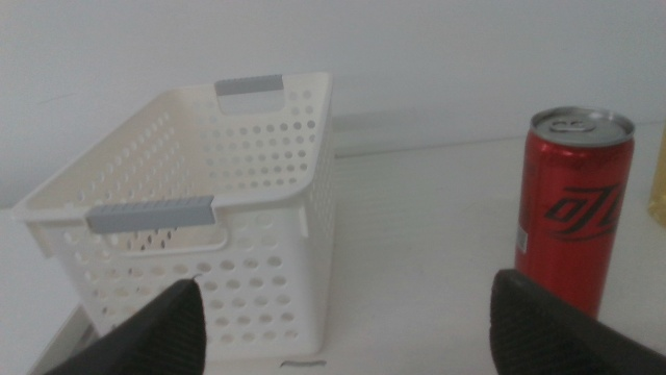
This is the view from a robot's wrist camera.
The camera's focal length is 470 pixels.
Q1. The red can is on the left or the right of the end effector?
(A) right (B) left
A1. A

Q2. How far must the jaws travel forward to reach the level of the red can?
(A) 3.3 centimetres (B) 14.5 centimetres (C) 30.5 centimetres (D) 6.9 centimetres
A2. B

